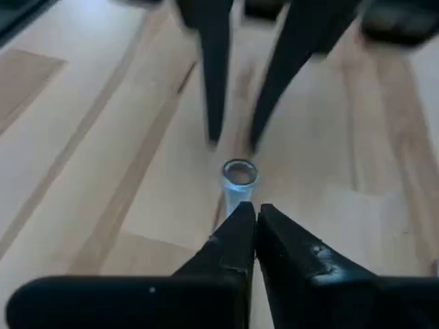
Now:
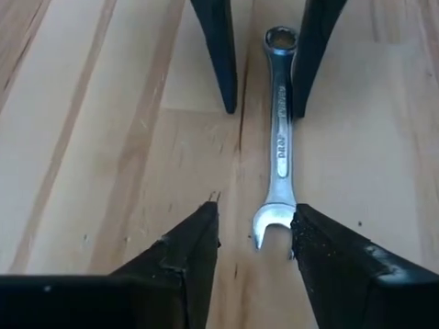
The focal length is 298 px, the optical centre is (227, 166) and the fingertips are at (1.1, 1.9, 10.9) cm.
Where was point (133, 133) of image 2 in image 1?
[85, 252]
